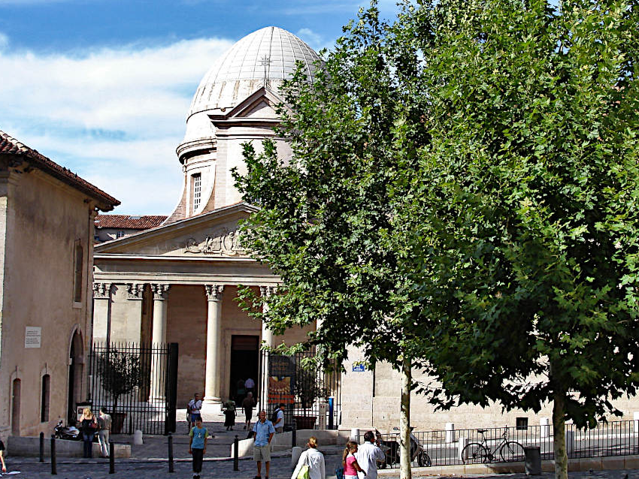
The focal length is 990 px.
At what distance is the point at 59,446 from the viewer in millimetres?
27514

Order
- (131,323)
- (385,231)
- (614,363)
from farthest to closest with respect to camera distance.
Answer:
(131,323)
(385,231)
(614,363)

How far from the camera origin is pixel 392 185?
1832 centimetres

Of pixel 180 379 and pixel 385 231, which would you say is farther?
pixel 180 379

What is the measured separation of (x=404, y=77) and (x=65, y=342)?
59.3 feet

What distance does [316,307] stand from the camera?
19.6 m

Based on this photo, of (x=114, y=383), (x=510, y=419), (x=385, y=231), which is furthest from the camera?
(x=114, y=383)

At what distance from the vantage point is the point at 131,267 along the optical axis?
4447cm

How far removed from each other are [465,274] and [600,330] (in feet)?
5.96

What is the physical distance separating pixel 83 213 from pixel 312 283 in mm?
18046

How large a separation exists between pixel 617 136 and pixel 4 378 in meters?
20.4

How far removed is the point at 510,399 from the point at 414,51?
9.49 metres

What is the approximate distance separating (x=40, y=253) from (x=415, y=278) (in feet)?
63.0

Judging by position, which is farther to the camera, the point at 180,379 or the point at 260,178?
the point at 180,379

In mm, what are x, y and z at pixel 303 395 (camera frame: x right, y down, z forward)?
(-508, 4994, 32121)

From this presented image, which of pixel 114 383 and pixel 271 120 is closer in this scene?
pixel 114 383

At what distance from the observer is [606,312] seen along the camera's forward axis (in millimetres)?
11655

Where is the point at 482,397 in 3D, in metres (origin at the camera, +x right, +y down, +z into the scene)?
(2.11, 2.06, 12.89)

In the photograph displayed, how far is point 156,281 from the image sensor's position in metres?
44.4

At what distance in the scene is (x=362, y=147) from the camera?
20.5 m

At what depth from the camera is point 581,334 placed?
1156 cm

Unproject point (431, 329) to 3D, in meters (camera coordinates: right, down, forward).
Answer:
(1.65, 1.33, 14.57)

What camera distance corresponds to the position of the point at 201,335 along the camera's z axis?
4916 centimetres
